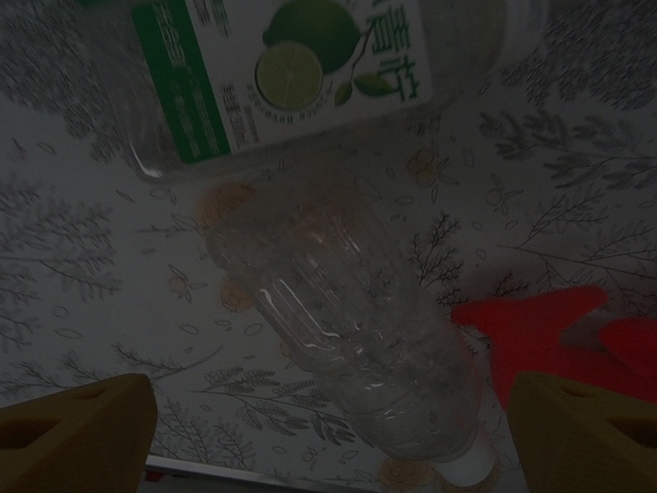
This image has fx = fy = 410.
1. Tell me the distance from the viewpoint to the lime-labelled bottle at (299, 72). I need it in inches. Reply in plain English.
It's about 5.4 inches away.
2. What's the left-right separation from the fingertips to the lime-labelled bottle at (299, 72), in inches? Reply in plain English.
Looks like 0.4 inches left.
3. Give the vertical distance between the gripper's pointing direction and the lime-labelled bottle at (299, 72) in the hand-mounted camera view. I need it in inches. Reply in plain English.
Around 2.5 inches up, I think.
